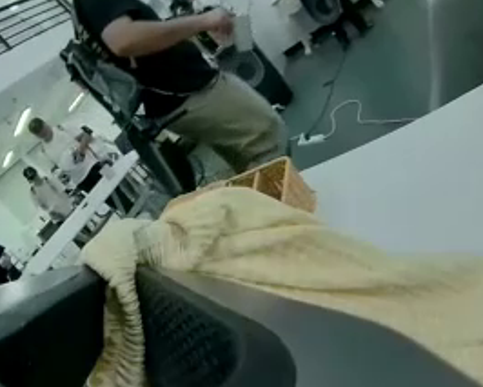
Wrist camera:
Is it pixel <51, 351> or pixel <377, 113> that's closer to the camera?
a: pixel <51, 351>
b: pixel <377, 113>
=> a: pixel <51, 351>
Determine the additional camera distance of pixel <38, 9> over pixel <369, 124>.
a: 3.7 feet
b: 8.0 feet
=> a: 3.7 feet
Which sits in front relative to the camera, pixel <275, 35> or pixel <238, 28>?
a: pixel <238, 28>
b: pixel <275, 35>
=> a: pixel <238, 28>
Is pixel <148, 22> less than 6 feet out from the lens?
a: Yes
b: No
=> a: Yes
